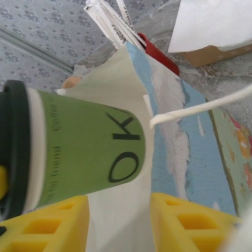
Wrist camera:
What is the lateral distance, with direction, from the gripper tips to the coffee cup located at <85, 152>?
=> left: 1.9 centimetres
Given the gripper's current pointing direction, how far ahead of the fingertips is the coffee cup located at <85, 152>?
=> 3.0 centimetres
